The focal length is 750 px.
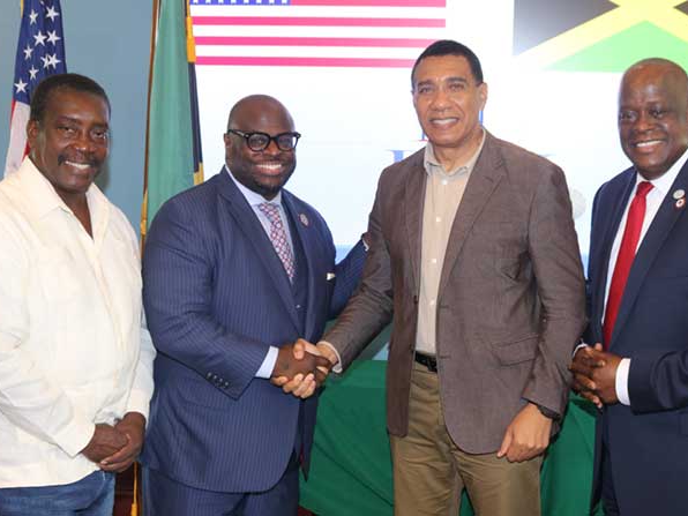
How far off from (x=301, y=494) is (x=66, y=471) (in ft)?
4.53

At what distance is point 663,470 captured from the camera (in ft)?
6.67

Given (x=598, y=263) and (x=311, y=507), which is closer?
(x=598, y=263)

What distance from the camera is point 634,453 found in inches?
82.3

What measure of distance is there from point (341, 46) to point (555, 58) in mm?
1052

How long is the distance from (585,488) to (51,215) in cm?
227

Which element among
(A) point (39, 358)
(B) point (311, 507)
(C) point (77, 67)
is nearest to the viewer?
(A) point (39, 358)

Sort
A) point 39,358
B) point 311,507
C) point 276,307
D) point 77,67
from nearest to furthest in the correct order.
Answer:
1. point 39,358
2. point 276,307
3. point 311,507
4. point 77,67

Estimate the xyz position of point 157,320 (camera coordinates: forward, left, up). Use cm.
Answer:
(225, 56, -19)

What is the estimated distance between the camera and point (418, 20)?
3651 mm

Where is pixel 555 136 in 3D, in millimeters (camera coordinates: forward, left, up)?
(3631, -1037, 594)

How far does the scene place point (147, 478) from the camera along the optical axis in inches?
94.3

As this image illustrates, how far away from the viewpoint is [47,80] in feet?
6.87

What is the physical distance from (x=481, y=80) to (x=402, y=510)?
1.42m

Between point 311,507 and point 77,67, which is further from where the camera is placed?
point 77,67

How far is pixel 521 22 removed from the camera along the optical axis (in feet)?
11.8

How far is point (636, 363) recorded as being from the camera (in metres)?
1.99

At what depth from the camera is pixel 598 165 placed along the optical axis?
3631mm

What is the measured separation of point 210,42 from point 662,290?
261cm

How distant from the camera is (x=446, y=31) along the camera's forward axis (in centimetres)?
364

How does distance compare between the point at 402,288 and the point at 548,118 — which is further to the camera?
the point at 548,118

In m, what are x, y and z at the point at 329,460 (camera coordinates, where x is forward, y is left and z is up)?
(3.18, 0.06, -0.86)

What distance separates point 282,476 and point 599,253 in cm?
121
